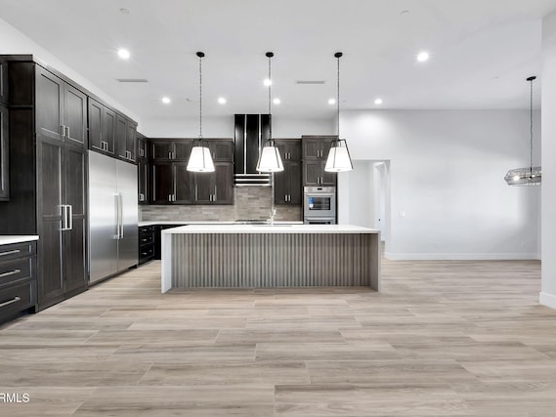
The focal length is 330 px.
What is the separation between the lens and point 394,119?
23.1 ft

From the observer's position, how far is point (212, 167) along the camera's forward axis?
4.05m

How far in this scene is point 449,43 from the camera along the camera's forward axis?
4.28 m

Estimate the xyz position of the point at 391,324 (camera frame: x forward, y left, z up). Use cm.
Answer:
(310, -106, -109)

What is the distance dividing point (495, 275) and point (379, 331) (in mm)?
3603

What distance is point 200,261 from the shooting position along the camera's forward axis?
450 cm

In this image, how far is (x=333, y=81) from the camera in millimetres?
5453

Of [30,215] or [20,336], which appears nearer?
[20,336]

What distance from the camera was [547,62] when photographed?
3.72 m

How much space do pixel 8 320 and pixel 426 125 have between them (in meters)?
7.57

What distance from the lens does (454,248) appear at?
7073mm

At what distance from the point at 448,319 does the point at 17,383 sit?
11.6ft

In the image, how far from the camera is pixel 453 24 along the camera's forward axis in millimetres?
3845

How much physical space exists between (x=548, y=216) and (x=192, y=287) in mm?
4398

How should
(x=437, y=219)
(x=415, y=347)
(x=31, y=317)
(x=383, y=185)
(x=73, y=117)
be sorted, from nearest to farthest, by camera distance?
(x=415, y=347) < (x=31, y=317) < (x=73, y=117) < (x=437, y=219) < (x=383, y=185)

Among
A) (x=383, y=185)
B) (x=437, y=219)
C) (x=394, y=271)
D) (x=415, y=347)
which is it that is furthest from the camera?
(x=383, y=185)

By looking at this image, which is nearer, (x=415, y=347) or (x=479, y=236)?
(x=415, y=347)

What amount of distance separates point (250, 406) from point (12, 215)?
3.18 m

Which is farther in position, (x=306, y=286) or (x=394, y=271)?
(x=394, y=271)

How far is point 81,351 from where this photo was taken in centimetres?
249

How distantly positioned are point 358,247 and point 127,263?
3.76m

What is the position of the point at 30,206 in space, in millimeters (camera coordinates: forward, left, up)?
(3328, 2553, 20)

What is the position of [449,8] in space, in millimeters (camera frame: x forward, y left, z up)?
(3516, -1814, 2128)
